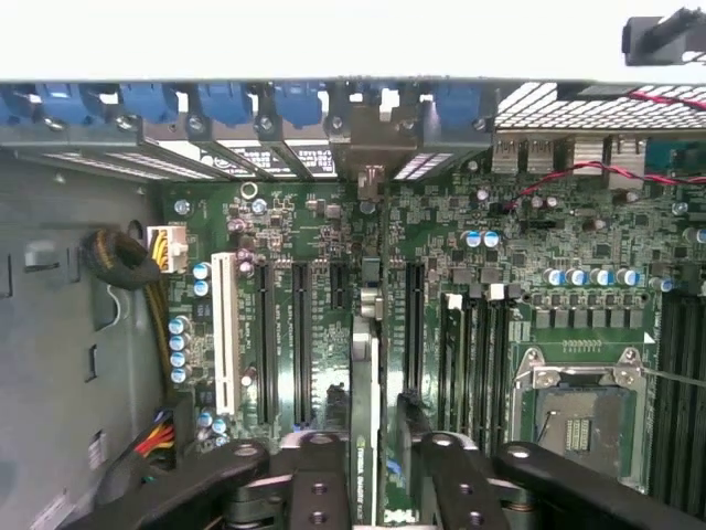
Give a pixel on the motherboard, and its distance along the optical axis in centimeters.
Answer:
(319, 237), 23.6 centimeters

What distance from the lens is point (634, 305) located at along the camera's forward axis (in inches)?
9.43

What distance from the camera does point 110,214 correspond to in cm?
19.6

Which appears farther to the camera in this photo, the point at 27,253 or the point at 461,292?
the point at 461,292

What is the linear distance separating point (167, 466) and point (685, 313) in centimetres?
29.0

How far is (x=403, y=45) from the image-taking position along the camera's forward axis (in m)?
0.083

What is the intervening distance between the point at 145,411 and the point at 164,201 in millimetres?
111

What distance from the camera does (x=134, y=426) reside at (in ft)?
0.706

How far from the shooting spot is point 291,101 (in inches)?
4.39

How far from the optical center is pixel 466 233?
0.234m

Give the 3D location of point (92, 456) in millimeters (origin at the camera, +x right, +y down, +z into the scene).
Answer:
(-111, 80, 184)

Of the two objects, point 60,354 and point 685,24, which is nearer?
point 685,24

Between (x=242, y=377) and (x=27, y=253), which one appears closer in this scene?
(x=27, y=253)

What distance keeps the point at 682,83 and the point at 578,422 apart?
21.2 cm

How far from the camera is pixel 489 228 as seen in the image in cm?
23.6

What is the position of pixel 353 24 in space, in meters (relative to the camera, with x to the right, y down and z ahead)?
(0.000, -0.047, 0.082)

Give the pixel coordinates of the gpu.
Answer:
(366, 431)

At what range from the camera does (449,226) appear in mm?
236

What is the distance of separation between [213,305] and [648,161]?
0.788 ft
